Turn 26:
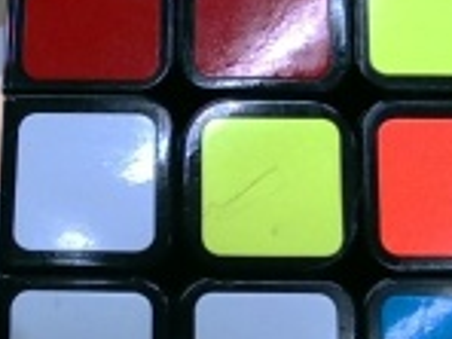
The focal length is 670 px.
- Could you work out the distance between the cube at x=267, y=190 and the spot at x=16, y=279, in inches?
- The Euclidean distance from the cube at x=267, y=190 to the spot at x=16, y=279 measures 1.2 inches.
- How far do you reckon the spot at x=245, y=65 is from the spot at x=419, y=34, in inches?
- The actual distance between the spot at x=245, y=65 and the spot at x=419, y=34 is close to 0.9 inches.
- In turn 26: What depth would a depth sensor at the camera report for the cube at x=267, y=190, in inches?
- From the lens, the cube at x=267, y=190 is about 3.1 inches away.
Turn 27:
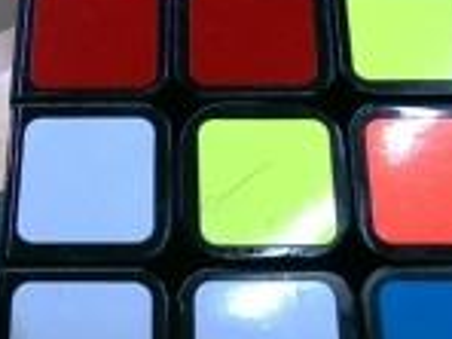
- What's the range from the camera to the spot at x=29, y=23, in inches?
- The depth of the spot at x=29, y=23 is 3.3 inches.
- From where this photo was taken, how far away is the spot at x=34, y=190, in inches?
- Relative to the camera, the spot at x=34, y=190 sits at a depth of 3.1 inches.
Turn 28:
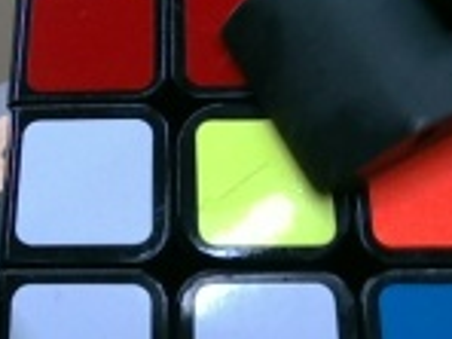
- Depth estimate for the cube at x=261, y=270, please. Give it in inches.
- The cube at x=261, y=270 sits 3.0 inches from the camera.
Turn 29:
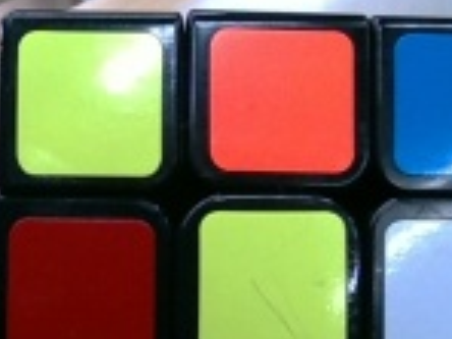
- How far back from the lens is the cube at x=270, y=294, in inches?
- The cube at x=270, y=294 is at a depth of 2.9 inches.
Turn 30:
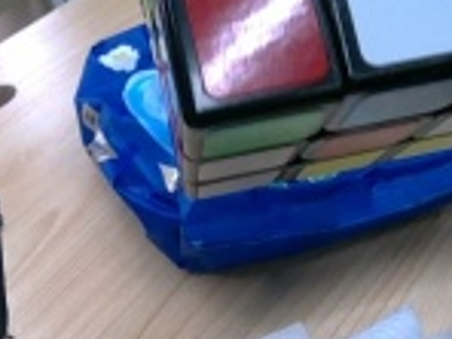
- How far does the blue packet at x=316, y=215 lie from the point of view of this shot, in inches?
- Measured from the camera, the blue packet at x=316, y=215 is 9.5 inches away.
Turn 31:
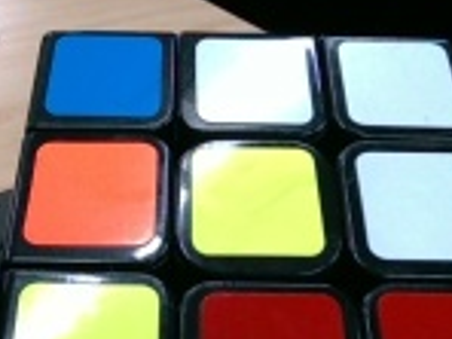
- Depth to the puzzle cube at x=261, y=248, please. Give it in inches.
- From the viewpoint of this photo, the puzzle cube at x=261, y=248 is 3.1 inches away.
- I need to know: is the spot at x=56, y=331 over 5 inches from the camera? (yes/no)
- no
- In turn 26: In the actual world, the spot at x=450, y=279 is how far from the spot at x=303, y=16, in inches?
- Between the spot at x=450, y=279 and the spot at x=303, y=16, the distance is 1.4 inches.
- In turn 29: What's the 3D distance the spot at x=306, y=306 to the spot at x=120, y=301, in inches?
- Straight-line distance, the spot at x=306, y=306 to the spot at x=120, y=301: 0.8 inches.
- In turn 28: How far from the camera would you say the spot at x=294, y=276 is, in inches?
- The spot at x=294, y=276 is at a depth of 3.0 inches.
